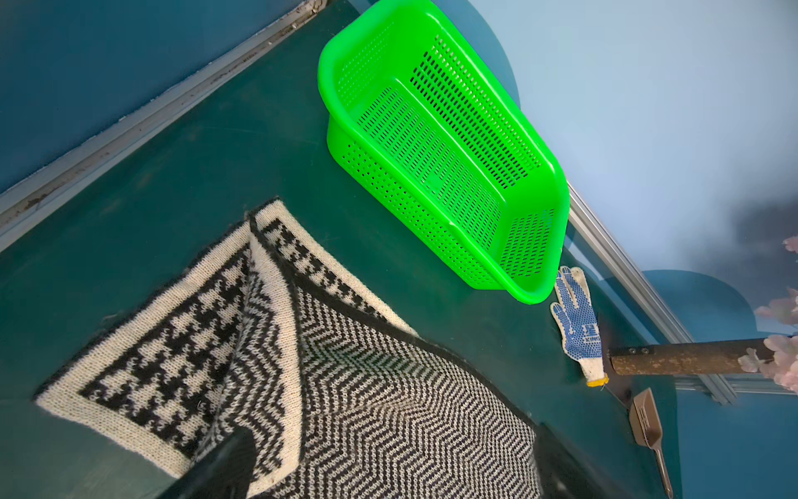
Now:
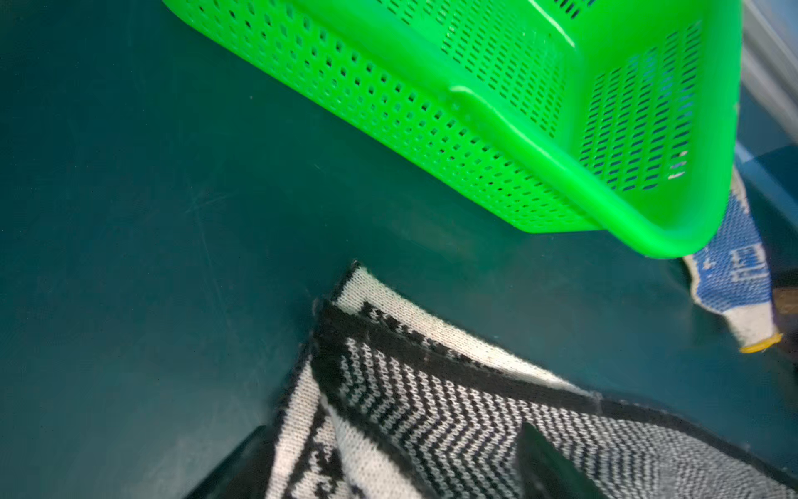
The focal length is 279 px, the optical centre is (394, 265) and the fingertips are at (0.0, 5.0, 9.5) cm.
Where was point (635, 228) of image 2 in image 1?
[513, 288]
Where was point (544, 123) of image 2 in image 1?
[486, 235]
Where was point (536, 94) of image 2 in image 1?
[483, 220]
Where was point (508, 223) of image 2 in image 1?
[464, 281]
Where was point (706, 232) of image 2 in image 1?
[543, 295]
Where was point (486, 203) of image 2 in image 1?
[455, 270]
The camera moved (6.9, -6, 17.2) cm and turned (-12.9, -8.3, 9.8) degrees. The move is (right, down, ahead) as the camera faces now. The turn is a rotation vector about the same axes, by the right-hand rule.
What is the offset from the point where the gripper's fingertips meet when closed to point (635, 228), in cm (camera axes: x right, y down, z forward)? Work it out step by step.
In image 1: (513, 288)
Lens distortion: small
Corrected for the turn = (513, 288) rotated by (12.9, 8.3, -9.8) degrees = (563, 198)
Parallax in x = 563 - 635 = -72 px
Pixels from centre = 563 - 394 = 169 px
Depth = (focal length * move right - pixels from centre * move ahead) / parallax = (279 * 6.9 - 169 * 17.2) / (-72) = (1925.1 - 2906.8) / (-72) = -981.7 / (-72) = 13.6 cm
Right of the camera = (x - centre x) * depth / focal length = (635 - 394) * 13.6 / 279 = 11.7 cm
Down from the camera = (y - centre y) * depth / focal length = (228 - 265) * 13.6 / 279 = -1.8 cm
From the fingertips = (right, down, depth) - fingertips = (11.7, -1.8, 13.6) - (0.0, 5.0, 9.5) = (11.7, -6.8, 4.1) cm
If I closed now, would that point be between the fingertips? no
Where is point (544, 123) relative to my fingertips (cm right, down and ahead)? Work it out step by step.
In image 1: (486, 235)
Lens distortion: small, but non-square pixels can throw off triangulation
Depth by eye ~ 24.0 cm
Right of the camera ~ 12.9 cm
Down from the camera ~ -11.5 cm
From the fingertips = (right, down, depth) - fingertips = (12.9, -11.5, 24.0) - (0.0, 5.0, 9.5) = (12.9, -16.5, 14.5) cm
If I closed now, would that point be between the fingertips? no
